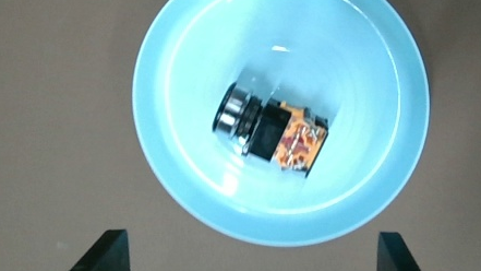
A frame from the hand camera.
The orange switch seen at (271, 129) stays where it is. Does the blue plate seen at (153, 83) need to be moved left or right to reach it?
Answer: right
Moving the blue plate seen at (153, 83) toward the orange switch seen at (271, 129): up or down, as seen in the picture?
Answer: down
